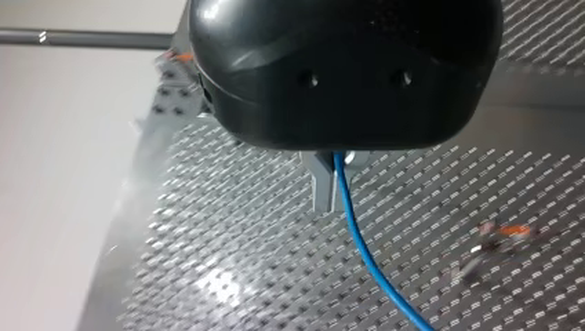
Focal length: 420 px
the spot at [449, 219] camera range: 46.3 cm
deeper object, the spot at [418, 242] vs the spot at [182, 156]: the spot at [182, 156]
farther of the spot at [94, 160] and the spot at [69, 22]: the spot at [69, 22]
